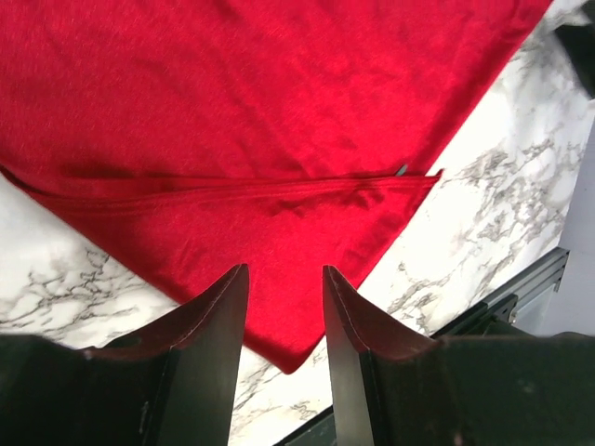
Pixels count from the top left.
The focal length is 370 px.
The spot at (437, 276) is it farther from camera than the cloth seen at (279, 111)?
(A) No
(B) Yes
(B) Yes
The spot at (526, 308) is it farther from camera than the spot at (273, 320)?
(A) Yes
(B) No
(A) Yes
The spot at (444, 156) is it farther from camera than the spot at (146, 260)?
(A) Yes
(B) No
(A) Yes
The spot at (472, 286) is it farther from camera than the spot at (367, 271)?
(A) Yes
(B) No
(A) Yes
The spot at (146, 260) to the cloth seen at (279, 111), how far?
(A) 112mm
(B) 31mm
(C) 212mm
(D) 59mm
(A) 112mm
